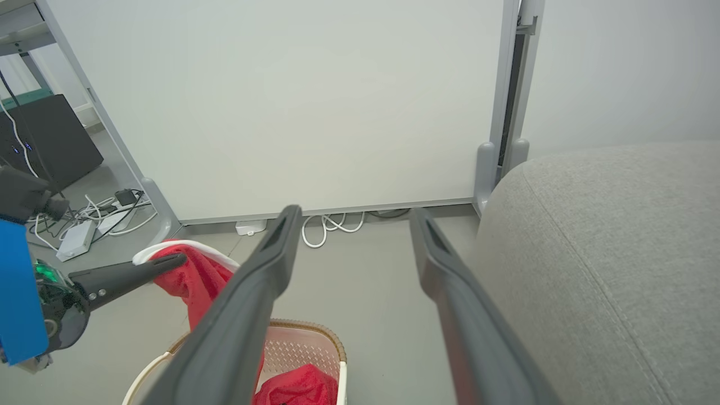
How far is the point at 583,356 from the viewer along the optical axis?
8.10 inches

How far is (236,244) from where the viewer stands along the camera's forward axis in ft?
2.861

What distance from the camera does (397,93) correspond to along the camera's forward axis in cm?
62.1

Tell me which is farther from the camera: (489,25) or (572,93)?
(572,93)

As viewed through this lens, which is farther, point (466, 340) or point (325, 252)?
point (325, 252)

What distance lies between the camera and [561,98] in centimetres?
60.1

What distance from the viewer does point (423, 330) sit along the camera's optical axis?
1.839 feet

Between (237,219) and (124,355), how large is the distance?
428 mm

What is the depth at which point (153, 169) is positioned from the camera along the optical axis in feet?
2.560

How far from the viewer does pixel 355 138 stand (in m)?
0.689

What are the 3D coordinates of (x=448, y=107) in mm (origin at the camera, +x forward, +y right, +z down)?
(632, 209, -216)

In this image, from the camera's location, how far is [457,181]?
29.31 inches

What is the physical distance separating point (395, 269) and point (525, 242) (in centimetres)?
41.8

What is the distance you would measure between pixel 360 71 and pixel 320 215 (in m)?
0.479

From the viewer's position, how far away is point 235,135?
2.308ft

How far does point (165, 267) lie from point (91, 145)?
7.393ft

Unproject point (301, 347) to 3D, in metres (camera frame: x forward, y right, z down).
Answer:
(0.452, -0.093, 0.243)

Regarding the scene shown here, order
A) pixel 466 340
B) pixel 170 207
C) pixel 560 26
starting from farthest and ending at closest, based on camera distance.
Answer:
pixel 170 207
pixel 560 26
pixel 466 340

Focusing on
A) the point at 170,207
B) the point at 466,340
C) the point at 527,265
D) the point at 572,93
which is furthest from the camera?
the point at 170,207

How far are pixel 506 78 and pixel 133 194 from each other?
146.1 cm

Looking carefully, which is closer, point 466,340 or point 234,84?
point 466,340

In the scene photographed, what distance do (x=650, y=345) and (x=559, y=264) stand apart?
0.094m

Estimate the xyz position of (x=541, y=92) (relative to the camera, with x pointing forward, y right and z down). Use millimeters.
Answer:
(598, 410, -242)
